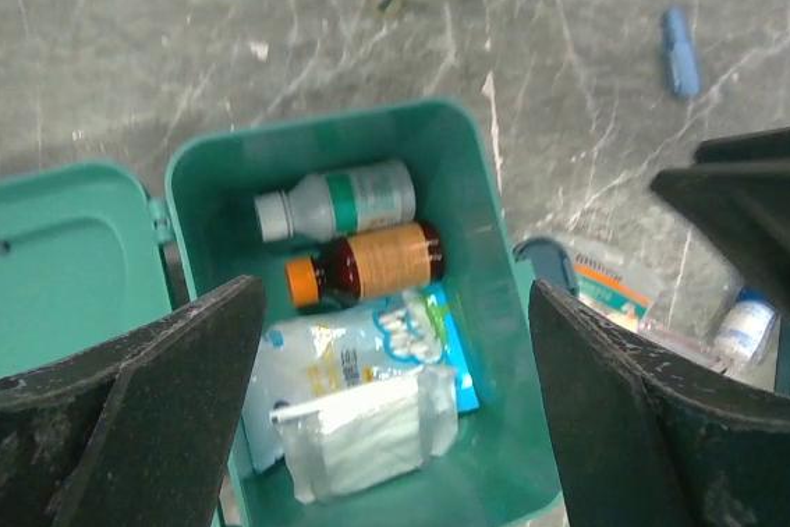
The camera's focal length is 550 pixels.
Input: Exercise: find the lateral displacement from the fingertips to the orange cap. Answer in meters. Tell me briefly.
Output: 0.074 m left, roughly.
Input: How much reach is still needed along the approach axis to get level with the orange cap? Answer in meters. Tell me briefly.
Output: Roughly 0.110 m ahead of the tips.
